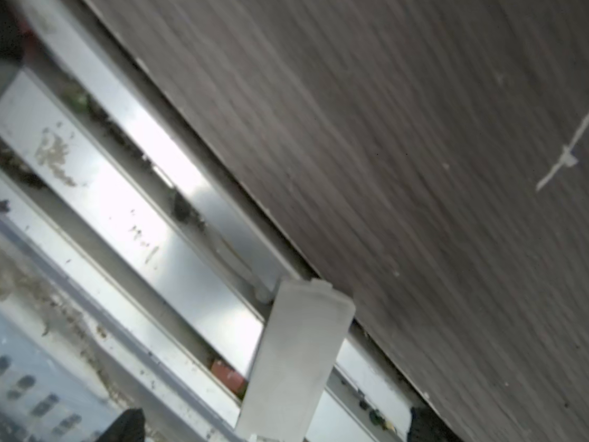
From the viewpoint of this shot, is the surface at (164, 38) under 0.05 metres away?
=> No.
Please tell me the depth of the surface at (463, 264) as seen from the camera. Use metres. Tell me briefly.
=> About 0.108 metres.
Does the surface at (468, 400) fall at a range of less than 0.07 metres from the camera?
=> No.
